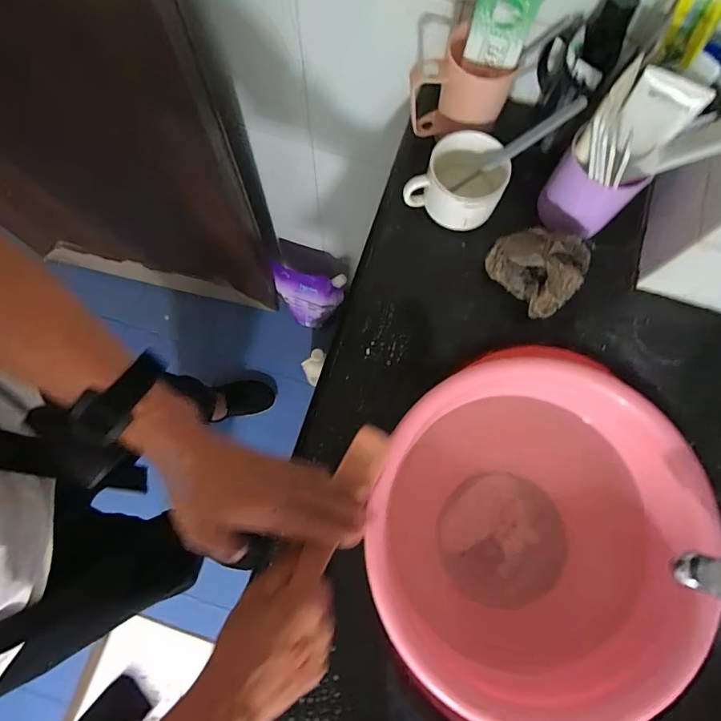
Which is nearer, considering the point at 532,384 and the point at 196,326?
the point at 532,384

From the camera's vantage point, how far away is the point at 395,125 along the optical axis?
0.711 metres

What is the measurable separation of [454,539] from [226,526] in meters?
0.302

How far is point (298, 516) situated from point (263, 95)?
26.02 inches

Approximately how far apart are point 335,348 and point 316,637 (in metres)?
0.276

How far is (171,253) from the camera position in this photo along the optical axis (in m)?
1.092

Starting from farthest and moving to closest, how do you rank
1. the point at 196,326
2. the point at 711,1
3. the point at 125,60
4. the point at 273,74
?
1. the point at 196,326
2. the point at 273,74
3. the point at 125,60
4. the point at 711,1

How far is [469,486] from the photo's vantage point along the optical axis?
569mm

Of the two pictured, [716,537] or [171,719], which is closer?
[171,719]

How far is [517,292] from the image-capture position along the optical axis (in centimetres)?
50.8

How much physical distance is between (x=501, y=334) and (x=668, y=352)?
18.4cm

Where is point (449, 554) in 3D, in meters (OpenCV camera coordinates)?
(0.105, 0.230, 0.541)

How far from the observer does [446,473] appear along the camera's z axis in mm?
573

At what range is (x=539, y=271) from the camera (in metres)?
0.479

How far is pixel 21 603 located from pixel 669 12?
0.781 metres

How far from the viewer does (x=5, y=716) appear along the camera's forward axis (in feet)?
3.485

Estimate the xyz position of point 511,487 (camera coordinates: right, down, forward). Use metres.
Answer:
(0.187, 0.157, 0.564)

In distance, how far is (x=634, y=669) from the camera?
439mm

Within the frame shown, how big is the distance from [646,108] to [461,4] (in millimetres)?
233

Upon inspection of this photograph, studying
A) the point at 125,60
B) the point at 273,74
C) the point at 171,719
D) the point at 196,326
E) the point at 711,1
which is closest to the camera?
the point at 171,719

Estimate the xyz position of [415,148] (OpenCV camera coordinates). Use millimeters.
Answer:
(78, -299, 644)

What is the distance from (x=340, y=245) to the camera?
111.3 cm

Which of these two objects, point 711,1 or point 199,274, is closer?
point 711,1
